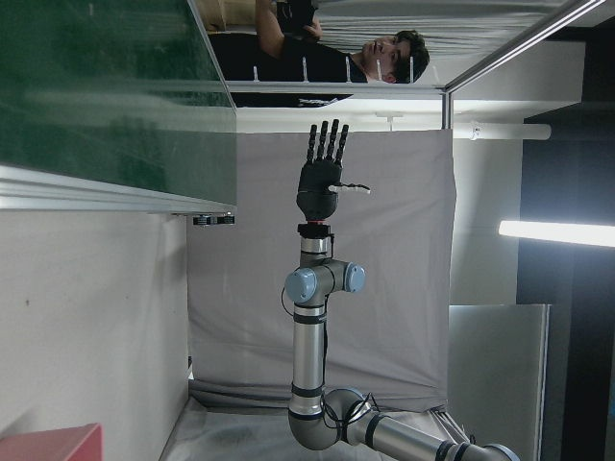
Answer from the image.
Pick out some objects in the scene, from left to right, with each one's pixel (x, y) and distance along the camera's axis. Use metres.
1. white panel: [93, 321], 0.769 m
2. grey curtain: [388, 340], 1.594 m

